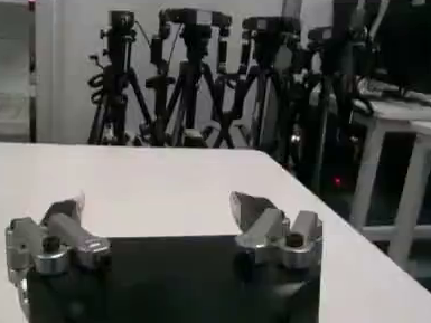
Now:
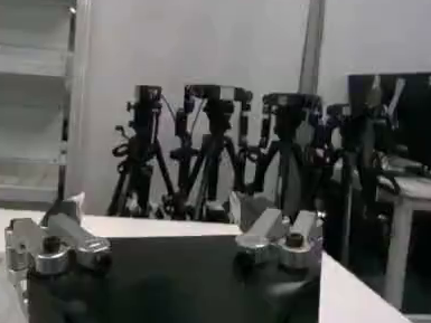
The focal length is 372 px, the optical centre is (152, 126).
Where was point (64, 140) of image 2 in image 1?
[32, 71]
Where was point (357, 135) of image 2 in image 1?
[337, 59]
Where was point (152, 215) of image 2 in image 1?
[130, 143]
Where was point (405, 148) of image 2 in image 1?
[385, 71]
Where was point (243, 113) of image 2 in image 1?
[221, 38]
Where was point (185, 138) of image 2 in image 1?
[161, 65]
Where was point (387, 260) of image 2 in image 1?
[357, 182]
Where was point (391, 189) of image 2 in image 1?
[364, 112]
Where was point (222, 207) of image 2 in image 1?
[200, 134]
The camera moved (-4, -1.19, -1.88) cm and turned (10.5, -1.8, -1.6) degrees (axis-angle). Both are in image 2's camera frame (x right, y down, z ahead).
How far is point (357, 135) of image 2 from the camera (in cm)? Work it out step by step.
Same point in image 1: (337, 59)
Lens distortion: small
Without the rotation = (337, 59) rotated by (-10.5, 1.8, 1.6) degrees = (350, 133)
Shift in x = 350 − 357 = -7 px, too small to triangulate
Depth by eye ≈ 139.2 cm
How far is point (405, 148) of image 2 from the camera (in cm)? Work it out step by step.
Same point in image 1: (385, 71)
Lens distortion: small
Without the rotation = (385, 71) rotated by (-10.5, 1.8, 1.6) degrees = (400, 146)
Shift in x = 400 − 405 = -5 px, too small to triangulate
Depth by eye ≈ 151.3 cm
